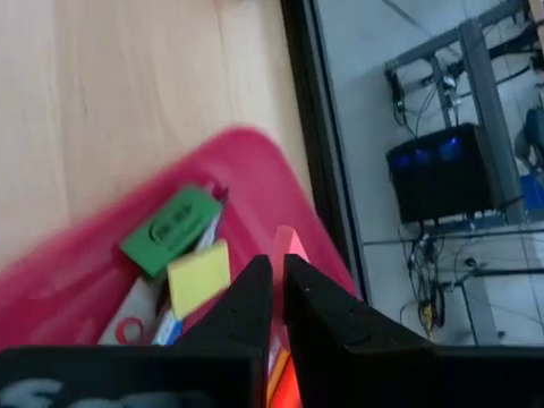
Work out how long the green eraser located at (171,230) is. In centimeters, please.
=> 4.6
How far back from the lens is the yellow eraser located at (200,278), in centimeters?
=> 15.3
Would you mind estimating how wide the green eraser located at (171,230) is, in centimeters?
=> 2.1
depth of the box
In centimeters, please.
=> 13.3
